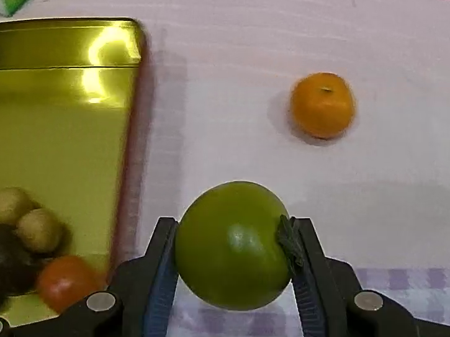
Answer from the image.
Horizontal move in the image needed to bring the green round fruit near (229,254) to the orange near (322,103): right.
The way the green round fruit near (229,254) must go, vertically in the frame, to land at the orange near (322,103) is up.
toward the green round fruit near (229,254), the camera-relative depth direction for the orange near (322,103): closer
